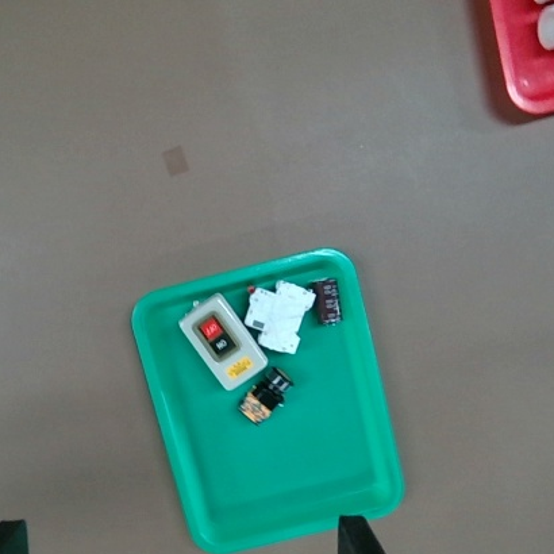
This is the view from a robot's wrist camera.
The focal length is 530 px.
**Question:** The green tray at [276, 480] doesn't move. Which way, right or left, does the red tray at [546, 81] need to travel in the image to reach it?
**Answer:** Left

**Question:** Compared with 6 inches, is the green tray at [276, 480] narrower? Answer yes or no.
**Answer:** No

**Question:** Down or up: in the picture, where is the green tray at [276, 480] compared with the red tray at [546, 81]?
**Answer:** Down

